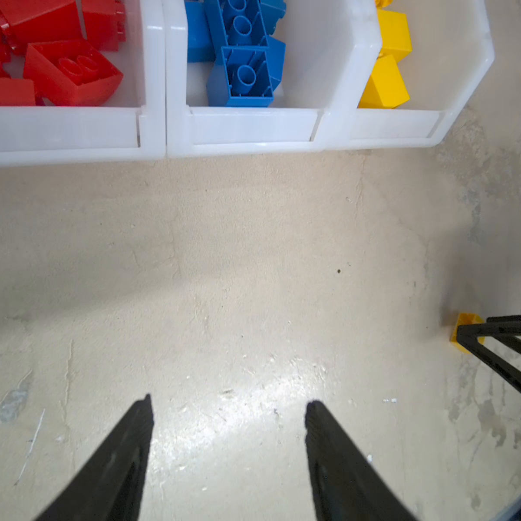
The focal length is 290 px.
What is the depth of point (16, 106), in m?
0.154
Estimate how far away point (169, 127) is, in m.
0.169
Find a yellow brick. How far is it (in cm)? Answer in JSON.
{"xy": [385, 93], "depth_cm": 23.5}
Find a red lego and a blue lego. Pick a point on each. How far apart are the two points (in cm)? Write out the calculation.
Red lego: pixel (72, 73), depth ≈ 16.7 cm
Blue lego: pixel (240, 80), depth ≈ 18.6 cm
Offset in the image plane ≈ 9.6 cm
Depth offset = 18.6 − 16.7 = 1.9 cm
Distance = √(offset in the image plane² + depth offset²) = √(9.6² + 1.9²) = 9.8 cm
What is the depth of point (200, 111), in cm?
17.1
